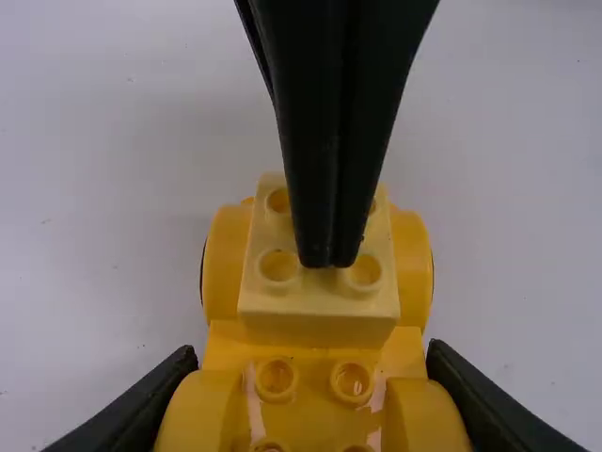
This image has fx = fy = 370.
<question>What's the distance to the pale yellow block near (x=319, y=324) from the camera position?</question>
<answer>Roughly 7.7 centimetres.</answer>
<question>lateral/vertical alignment correction for the pale yellow block near (x=319, y=324)</question>
<answer>Right by 0.2 centimetres, up by 2.1 centimetres.</answer>
